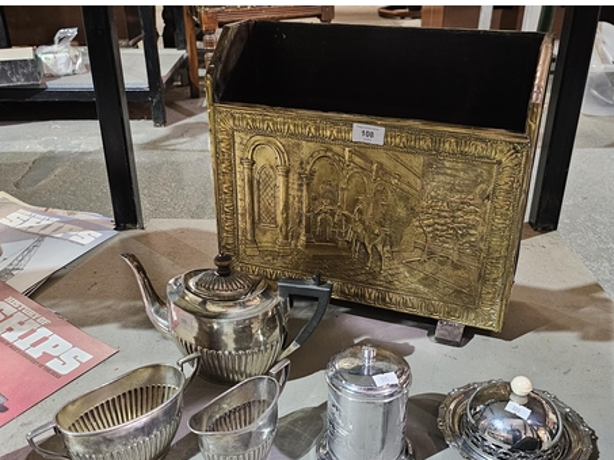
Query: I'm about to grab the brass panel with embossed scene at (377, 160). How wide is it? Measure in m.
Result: 0.433 meters
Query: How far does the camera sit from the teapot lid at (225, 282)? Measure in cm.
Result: 128.1 centimeters
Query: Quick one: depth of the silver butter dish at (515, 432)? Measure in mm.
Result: 1201 millimeters
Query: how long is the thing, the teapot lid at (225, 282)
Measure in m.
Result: 0.091 meters
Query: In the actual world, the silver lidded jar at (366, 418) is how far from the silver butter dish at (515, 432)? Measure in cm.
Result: 17.7 centimeters
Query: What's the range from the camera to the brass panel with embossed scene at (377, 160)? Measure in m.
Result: 1.327 meters
